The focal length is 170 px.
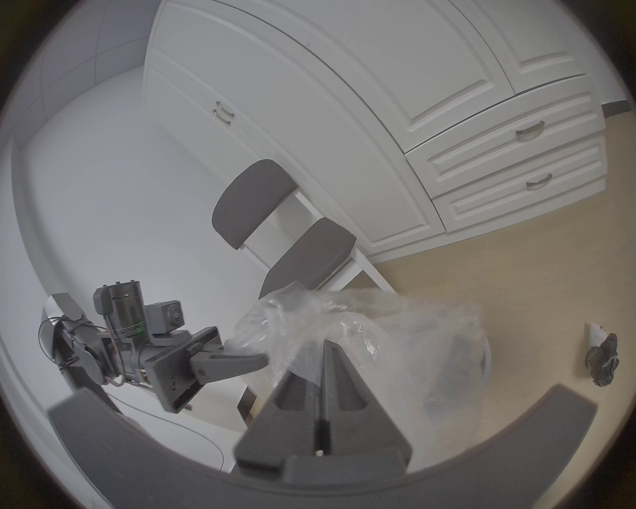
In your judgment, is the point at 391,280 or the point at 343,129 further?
the point at 391,280

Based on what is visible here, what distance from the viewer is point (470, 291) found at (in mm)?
458

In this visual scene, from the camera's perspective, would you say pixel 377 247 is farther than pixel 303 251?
Yes

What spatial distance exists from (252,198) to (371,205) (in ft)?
1.57

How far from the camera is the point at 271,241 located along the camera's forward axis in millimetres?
1235

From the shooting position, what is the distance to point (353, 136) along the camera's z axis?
480 millimetres

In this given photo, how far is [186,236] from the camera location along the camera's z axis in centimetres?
85.6

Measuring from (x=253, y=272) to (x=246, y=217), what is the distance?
0.52 meters

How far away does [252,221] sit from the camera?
2.208ft

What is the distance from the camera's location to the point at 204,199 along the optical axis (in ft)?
3.15

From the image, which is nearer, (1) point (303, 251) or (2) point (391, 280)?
(1) point (303, 251)

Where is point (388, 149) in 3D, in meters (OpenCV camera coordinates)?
(0.223, -0.334, 0.469)

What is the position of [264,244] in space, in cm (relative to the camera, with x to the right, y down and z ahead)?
(-38.1, -7.5, 119.7)

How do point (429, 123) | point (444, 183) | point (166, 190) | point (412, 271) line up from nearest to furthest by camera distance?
point (429, 123), point (444, 183), point (412, 271), point (166, 190)

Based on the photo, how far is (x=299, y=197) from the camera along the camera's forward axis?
26.97 inches

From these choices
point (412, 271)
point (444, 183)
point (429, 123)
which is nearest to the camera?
point (429, 123)

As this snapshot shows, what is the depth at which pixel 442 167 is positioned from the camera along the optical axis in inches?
16.68

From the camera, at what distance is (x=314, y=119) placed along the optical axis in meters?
0.48

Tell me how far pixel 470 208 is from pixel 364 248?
1.695 ft

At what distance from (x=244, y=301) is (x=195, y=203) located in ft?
2.29

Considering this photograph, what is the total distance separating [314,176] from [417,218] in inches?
17.37

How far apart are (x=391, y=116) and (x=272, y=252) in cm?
106.6

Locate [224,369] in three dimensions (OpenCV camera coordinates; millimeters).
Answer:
(-81, 100, 122)
